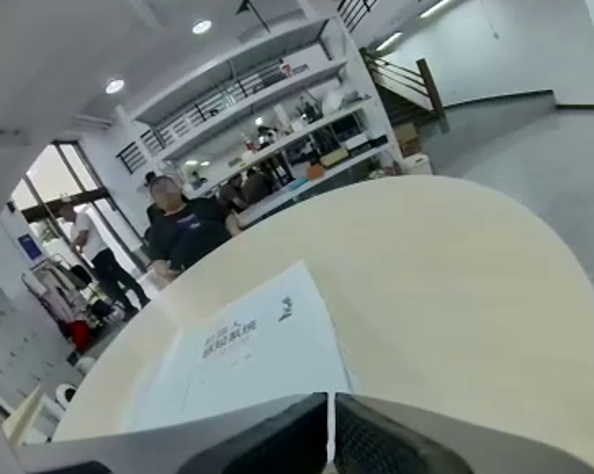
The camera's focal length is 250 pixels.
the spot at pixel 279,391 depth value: 14.9 cm
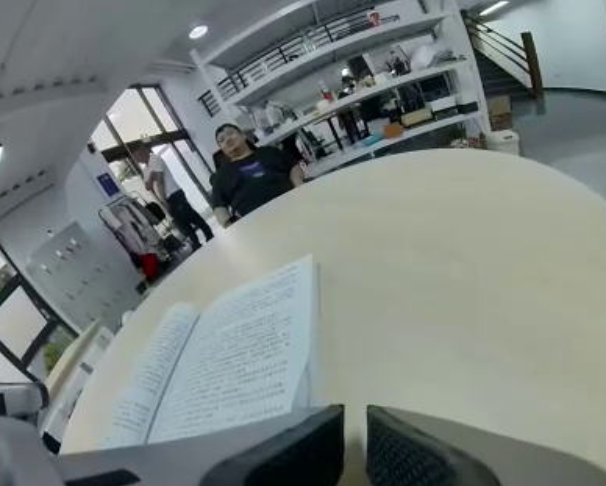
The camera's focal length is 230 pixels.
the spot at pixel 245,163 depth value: 164.6 cm
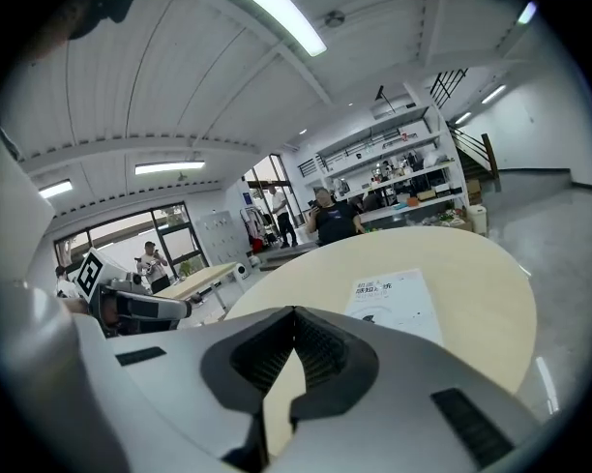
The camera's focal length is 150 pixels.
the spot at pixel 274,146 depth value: 294.0 cm
